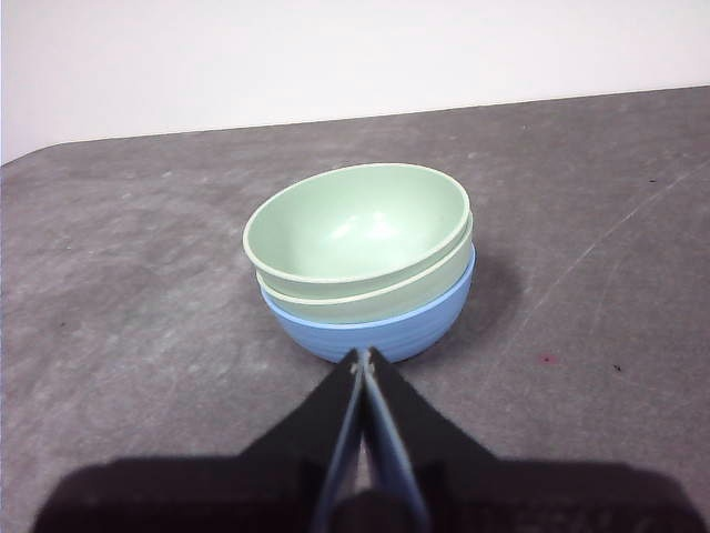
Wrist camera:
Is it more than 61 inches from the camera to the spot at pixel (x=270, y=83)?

no

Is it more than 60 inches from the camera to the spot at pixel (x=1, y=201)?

no

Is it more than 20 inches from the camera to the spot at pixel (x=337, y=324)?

no

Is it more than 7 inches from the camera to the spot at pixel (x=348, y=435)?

no

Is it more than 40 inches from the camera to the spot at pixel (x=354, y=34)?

no

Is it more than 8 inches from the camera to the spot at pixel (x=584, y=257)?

yes

